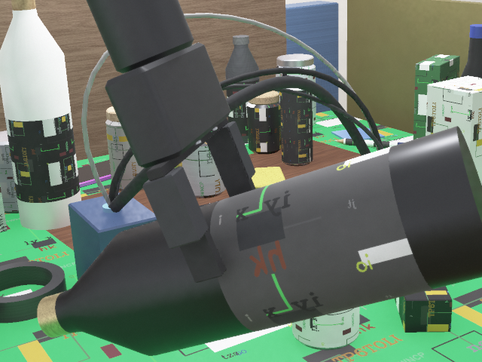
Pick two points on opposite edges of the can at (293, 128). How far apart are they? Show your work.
Real size: about 5.1 cm
Edges: (281, 129), (312, 128)
Apparent size = sqrt((312 - 281)^2 + (129 - 128)^2) = 31 px
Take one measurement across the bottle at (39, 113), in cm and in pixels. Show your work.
Real size: about 8.5 cm
Edges: (5, 117), (70, 110)
Apparent size = sqrt((70 - 5)^2 + (117 - 110)^2) = 65 px
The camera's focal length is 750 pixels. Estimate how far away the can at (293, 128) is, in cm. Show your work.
Distance from the camera = focal length * real size / apparent size = 750 * 5.1 / 31 = 123.4 cm
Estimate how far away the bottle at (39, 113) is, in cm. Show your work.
Distance from the camera = focal length * real size / apparent size = 750 * 8.5 / 65 = 98.1 cm
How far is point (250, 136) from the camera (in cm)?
133.8
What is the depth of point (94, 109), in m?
1.535
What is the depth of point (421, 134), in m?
1.203
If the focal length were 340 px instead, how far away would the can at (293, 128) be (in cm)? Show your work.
Distance from the camera = focal length * real size / apparent size = 340 * 5.1 / 31 = 55.9 cm
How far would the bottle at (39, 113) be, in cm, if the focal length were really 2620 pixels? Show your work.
Distance from the camera = focal length * real size / apparent size = 2620 * 8.5 / 65 = 342.6 cm
